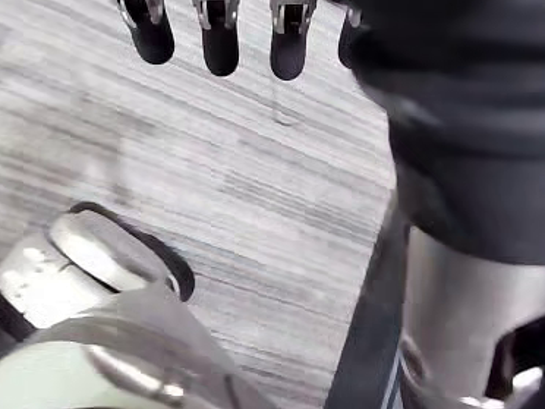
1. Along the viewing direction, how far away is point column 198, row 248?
approx. 60.7cm
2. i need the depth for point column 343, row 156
approx. 67.4cm
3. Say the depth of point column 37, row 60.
approx. 53.9cm
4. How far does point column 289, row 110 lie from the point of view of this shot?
approx. 64.5cm
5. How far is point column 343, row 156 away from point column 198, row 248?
approx. 25.7cm
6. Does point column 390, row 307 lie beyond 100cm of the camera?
nope
